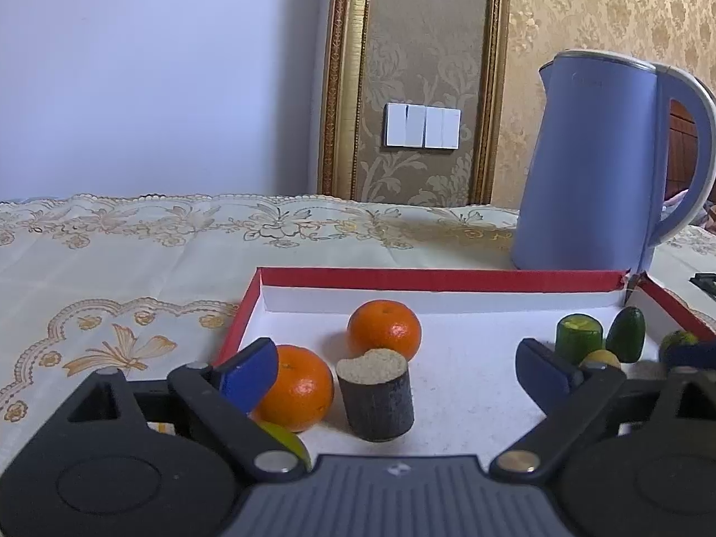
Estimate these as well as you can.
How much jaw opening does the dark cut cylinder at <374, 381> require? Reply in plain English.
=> The dark cut cylinder at <374, 381> has a width of 3.2 centimetres.
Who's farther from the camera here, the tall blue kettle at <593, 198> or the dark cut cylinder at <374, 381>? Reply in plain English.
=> Seen from the camera, of the tall blue kettle at <593, 198> and the dark cut cylinder at <374, 381> the further one is the tall blue kettle.
